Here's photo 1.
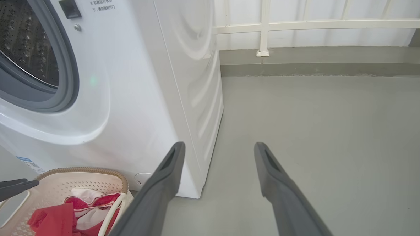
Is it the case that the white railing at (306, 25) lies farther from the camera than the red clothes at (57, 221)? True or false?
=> True
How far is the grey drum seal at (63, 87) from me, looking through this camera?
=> 28.7 centimeters
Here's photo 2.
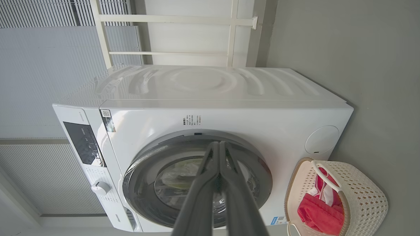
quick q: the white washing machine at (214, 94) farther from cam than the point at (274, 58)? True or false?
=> False
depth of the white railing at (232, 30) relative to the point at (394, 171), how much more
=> 63.8 centimeters
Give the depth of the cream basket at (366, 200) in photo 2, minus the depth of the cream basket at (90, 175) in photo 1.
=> -6.7 centimeters
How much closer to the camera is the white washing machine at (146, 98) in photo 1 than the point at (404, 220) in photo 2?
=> 8.2 centimeters
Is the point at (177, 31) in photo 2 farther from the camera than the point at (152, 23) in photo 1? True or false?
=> True
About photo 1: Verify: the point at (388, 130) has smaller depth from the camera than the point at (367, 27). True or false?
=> True
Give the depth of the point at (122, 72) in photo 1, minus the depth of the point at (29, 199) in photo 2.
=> -146.2 centimeters
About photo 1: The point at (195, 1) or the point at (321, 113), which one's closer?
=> The point at (195, 1)
